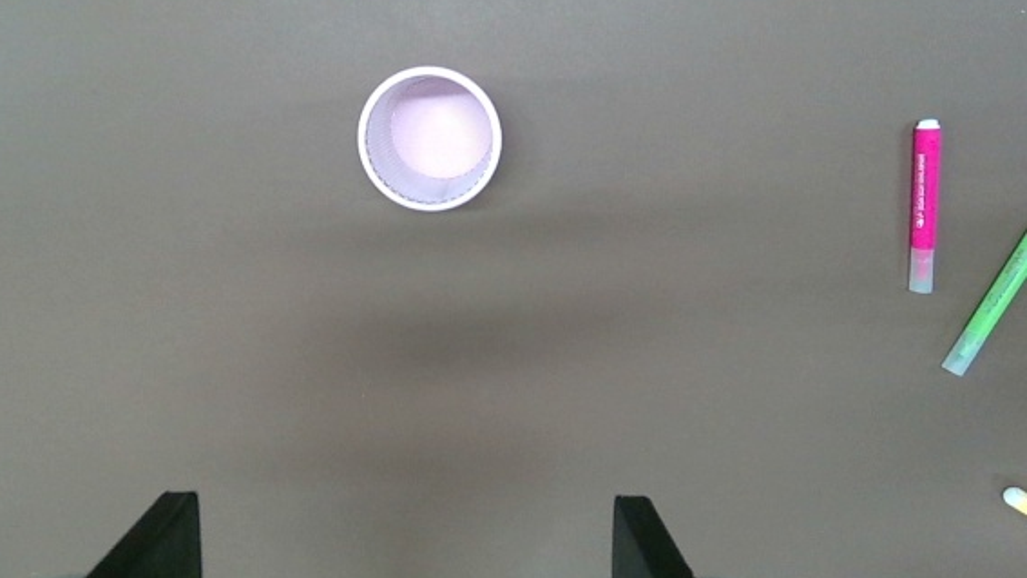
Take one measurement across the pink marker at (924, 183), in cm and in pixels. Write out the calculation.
Actual span ≈ 13.3 cm
Edge pixels: (921, 292), (927, 120)
Apparent span = sqrt((927 - 921)^2 + (292 - 120)^2) = 172 px
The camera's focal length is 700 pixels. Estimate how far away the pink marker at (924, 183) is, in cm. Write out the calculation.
Distance from the camera = focal length * actual span / apparent span = 700 * 13.3 / 172 = 54.1 cm
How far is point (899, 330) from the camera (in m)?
0.552
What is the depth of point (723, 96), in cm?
51.5
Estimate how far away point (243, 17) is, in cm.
51.9
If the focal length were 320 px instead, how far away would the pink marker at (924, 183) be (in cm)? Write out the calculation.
Distance from the camera = focal length * actual span / apparent span = 320 * 13.3 / 172 = 24.7 cm
